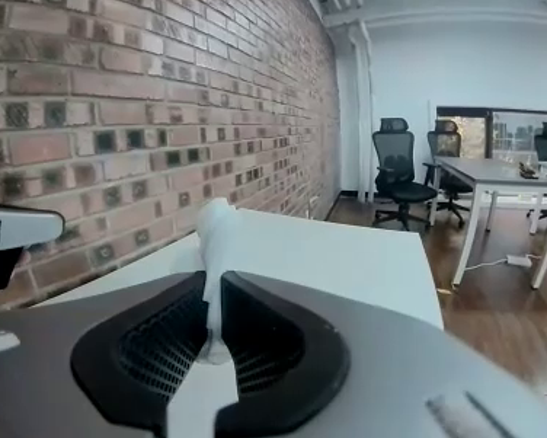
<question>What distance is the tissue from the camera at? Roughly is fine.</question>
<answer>11 cm</answer>
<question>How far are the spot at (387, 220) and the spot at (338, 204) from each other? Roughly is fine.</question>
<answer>84 cm</answer>
